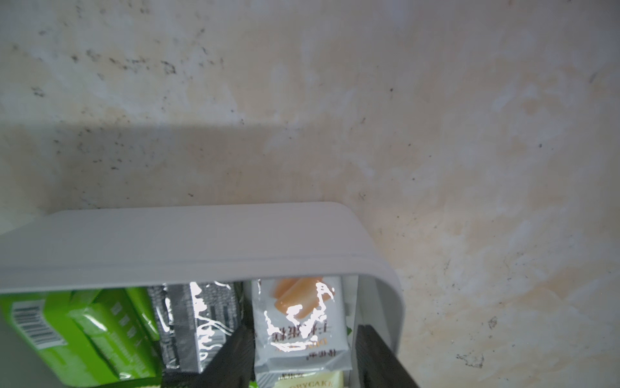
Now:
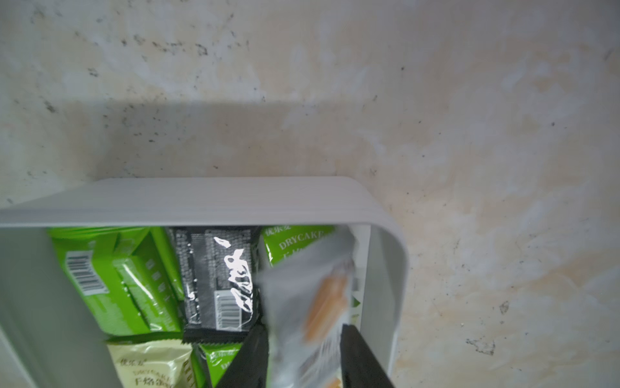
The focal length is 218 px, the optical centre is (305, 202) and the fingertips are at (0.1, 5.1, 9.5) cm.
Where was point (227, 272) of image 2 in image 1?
[209, 313]
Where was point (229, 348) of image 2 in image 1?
out of view
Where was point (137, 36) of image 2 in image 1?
[90, 51]
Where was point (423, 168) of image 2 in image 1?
[413, 191]
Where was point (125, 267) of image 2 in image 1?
[86, 316]
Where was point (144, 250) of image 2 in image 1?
[108, 294]
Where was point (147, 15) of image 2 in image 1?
[101, 27]
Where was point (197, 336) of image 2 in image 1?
[178, 379]
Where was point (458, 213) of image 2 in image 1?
[448, 235]
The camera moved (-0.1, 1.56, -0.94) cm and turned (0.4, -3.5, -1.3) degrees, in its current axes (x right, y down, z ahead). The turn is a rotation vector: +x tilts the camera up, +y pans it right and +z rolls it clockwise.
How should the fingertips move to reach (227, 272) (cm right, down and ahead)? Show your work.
In image 1: (209, 313)
Lens distortion: small
Corrected for the turn = (209, 313) rotated by (-0.4, 3.5, 1.3) degrees = (222, 310)
Disparity in y = 310 − 272 = 38 px
Pixels from centre = 310 − 202 = 108 px
Depth = (focal length × move down − pixels from centre × move ahead) ÷ disparity = (218 × 1.56 − 108 × (-0.94)) ÷ 38 = (340.08 − (-101.52)) ÷ 38 = 441.6 ÷ 38 = 11.6 cm
Right of the camera ≈ -4.2 cm
Down from the camera ≈ 3.5 cm
From the fingertips = (right, down, depth) − fingertips = (-4.2, 3.5, 11.6) − (0.1, 5.1, 9.5) = (-4.3, -1.6, 2.1) cm
Between the fingers? no
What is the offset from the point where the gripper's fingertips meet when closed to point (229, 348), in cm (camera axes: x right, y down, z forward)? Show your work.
In image 1: out of view, so can't triangulate
Estimated depth ≈ 13.4 cm
Right of the camera ≈ -4.7 cm
Down from the camera ≈ 8.4 cm
From the fingertips = (right, down, depth) − fingertips = (-4.7, 8.4, 13.4) − (0.1, 5.1, 9.5) = (-4.8, 3.3, 3.9) cm
Between the fingers? no
